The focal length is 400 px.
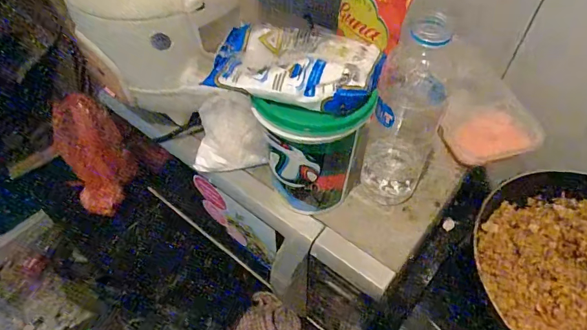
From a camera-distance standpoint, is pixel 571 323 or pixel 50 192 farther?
pixel 571 323

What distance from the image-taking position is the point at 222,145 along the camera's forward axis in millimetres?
452

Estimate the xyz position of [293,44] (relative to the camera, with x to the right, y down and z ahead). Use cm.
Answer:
(0.0, -10.5, 34.8)

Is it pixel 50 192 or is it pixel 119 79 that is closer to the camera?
pixel 50 192

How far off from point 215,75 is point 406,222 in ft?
0.842

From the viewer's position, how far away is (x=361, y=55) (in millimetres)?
328

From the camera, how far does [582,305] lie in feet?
1.605

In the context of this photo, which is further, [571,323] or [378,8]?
[571,323]

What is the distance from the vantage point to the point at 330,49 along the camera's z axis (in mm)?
327

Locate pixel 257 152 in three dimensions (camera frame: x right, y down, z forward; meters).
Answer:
(-0.042, -0.015, 0.470)

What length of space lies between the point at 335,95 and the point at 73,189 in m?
0.226

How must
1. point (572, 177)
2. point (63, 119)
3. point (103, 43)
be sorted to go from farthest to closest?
point (572, 177) > point (103, 43) > point (63, 119)

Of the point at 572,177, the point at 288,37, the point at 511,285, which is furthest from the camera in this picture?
the point at 572,177

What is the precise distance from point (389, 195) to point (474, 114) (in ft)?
0.554

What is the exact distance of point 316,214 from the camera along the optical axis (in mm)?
436

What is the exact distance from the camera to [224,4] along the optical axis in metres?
0.394

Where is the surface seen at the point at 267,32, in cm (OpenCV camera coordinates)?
(-2.4, -11.9, 35.9)

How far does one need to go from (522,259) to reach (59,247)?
0.523 metres

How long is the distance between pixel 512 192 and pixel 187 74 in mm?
470

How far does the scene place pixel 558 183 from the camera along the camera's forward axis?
55.8 cm

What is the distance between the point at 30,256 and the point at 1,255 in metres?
0.038

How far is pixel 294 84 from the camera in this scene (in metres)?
0.308

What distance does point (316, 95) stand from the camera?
308 mm
